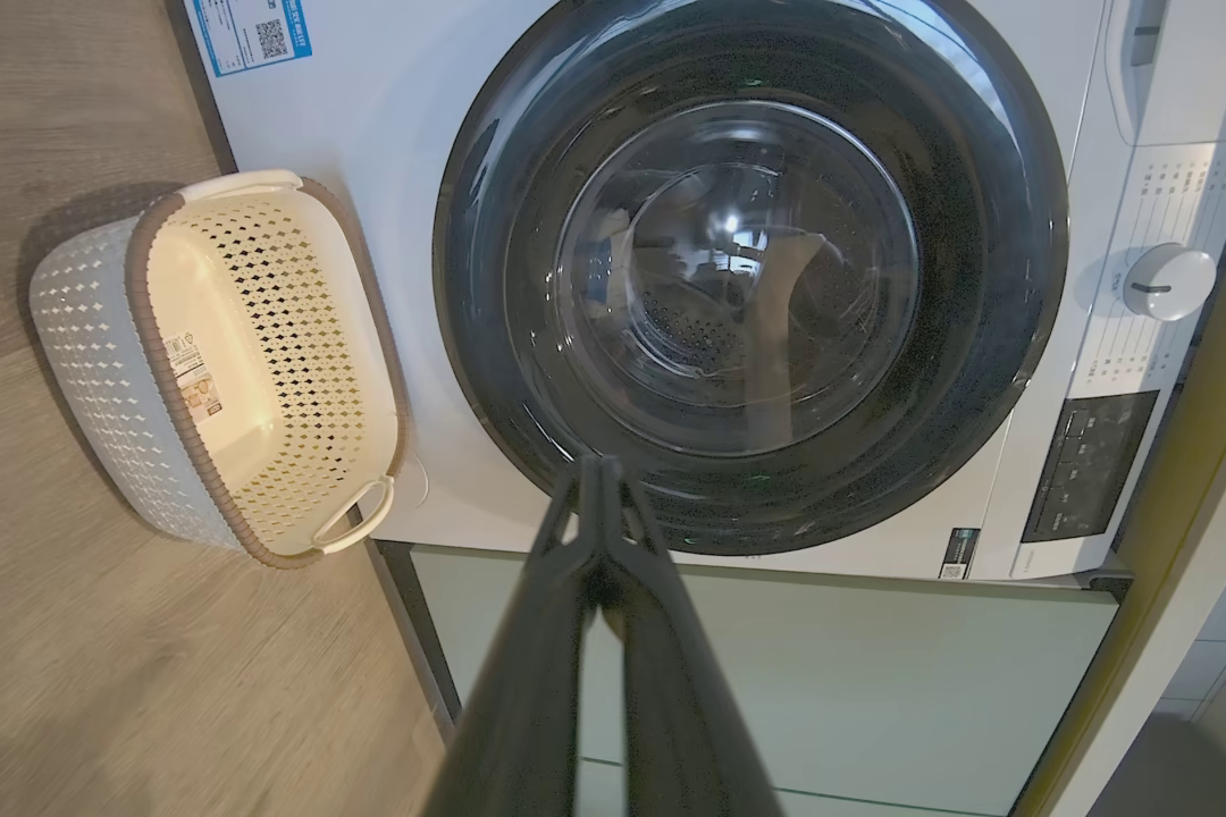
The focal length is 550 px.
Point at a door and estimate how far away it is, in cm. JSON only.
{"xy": [749, 274], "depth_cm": 46.0}
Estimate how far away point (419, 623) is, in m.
0.773
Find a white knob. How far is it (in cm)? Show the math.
Position in the image: (1164, 281)
Edges: (1157, 319), (1181, 245)
Size in the image = sqrt((1181 - 1157)**2 + (319 - 245)**2) = 78 px
True size ~ 5.3 cm
Distance = focal length * true size / size in the image = 550 * 5.3 / 78 = 37.4 cm
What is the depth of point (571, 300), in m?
0.493
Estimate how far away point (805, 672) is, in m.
0.615
